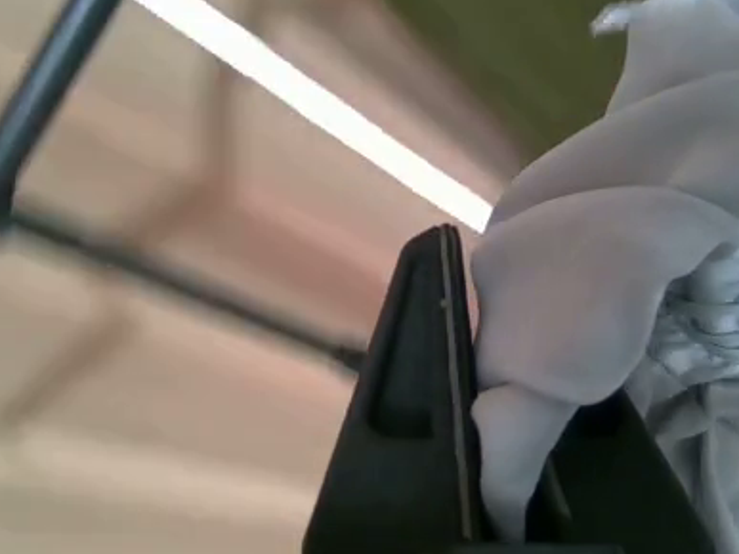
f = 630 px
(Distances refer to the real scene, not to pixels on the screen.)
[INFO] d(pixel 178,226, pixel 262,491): 330 mm
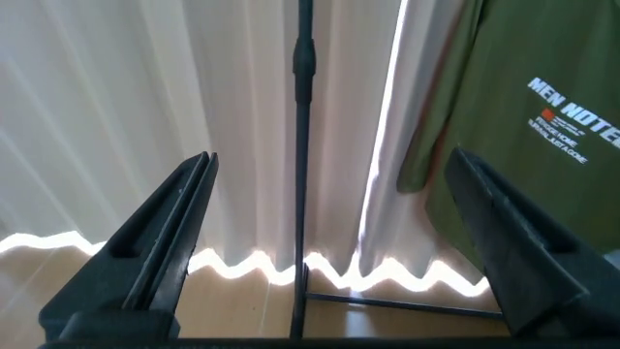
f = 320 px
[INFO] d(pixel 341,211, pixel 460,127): 357 mm
